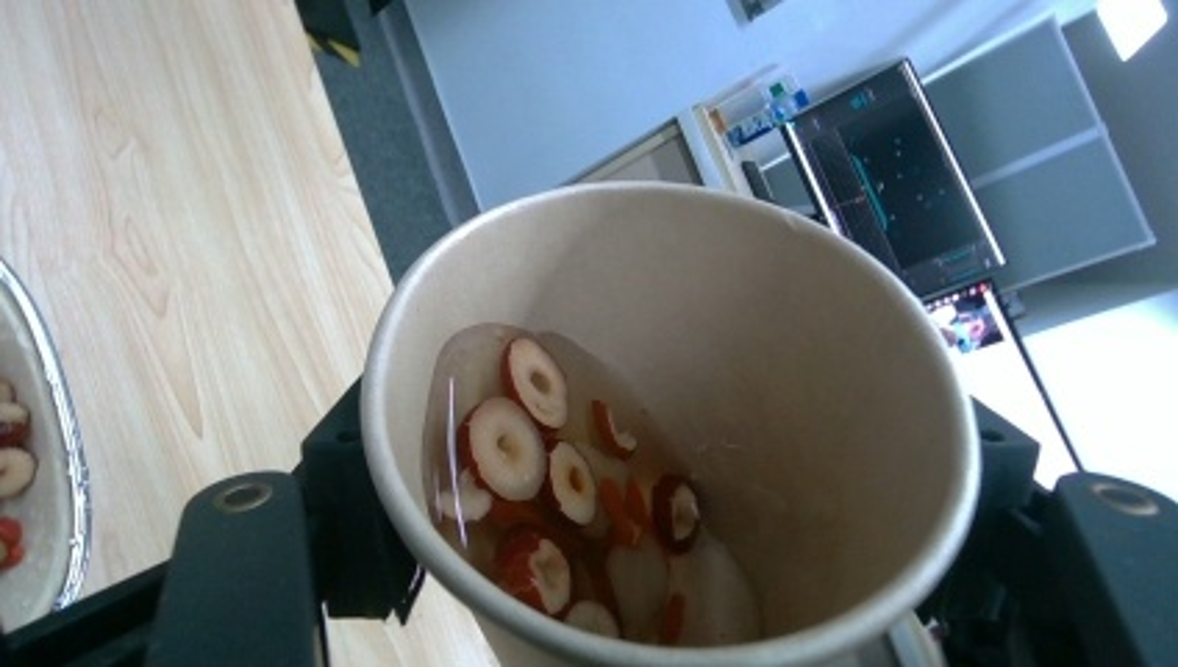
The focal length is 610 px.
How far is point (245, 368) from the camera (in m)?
0.368
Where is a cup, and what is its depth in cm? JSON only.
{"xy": [768, 337], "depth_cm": 10.6}
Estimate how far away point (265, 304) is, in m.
0.396
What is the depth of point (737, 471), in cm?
11.9
